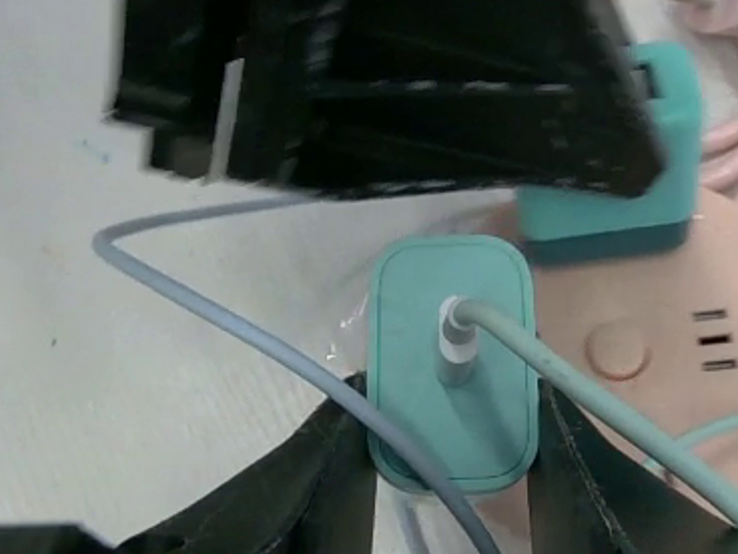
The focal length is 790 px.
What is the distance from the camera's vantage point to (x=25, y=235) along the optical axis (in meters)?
0.276

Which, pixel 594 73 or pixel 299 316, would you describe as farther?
pixel 299 316

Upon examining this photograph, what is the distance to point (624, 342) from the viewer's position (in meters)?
0.183

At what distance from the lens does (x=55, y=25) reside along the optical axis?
11.83 inches

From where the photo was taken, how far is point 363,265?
24.3 centimetres

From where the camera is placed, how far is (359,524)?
110 mm

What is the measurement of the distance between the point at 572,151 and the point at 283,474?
0.084 metres

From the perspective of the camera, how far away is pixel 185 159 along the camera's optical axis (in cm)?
12.0

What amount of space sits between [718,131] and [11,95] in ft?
0.788

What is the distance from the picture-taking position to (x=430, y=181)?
14.4 cm

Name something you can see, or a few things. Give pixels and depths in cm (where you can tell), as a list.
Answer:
- pale teal charger [410, 302]: 13.4 cm
- pale cable [614, 412]

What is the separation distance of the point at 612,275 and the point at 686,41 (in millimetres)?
94

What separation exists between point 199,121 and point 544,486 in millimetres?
71

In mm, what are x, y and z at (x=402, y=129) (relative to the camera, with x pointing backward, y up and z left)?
(-139, 26, -6)

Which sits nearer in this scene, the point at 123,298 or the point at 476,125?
the point at 476,125

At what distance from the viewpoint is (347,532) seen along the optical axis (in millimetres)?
100

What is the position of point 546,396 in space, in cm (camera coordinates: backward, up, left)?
(-12.9, -2.0, -3.0)

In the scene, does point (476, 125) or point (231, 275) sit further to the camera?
point (231, 275)
